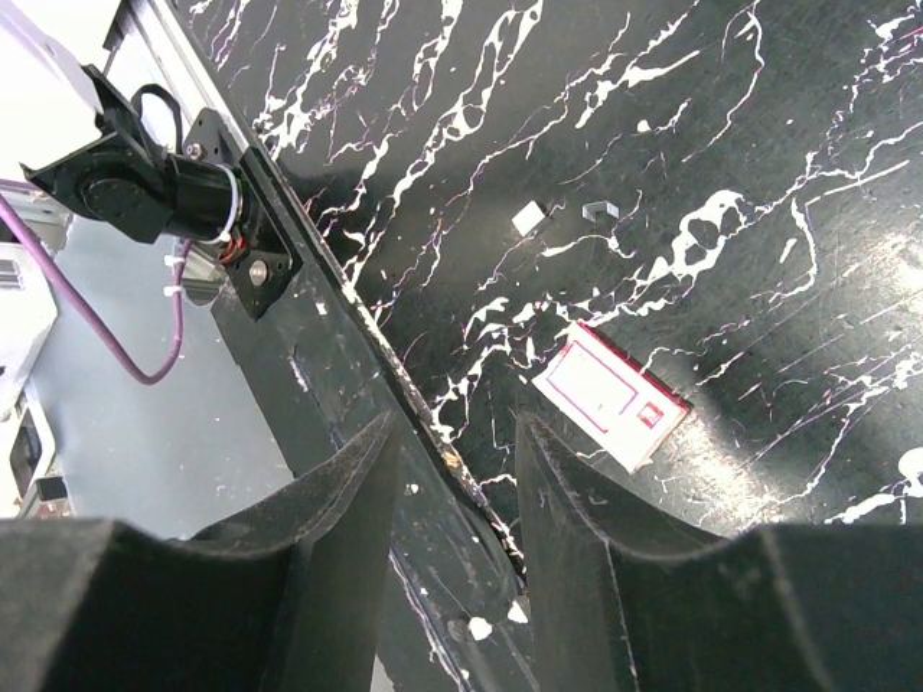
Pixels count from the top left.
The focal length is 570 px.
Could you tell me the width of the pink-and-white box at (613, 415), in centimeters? 4.1
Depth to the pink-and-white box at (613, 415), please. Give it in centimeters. 27.0
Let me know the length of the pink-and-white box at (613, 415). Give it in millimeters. 65
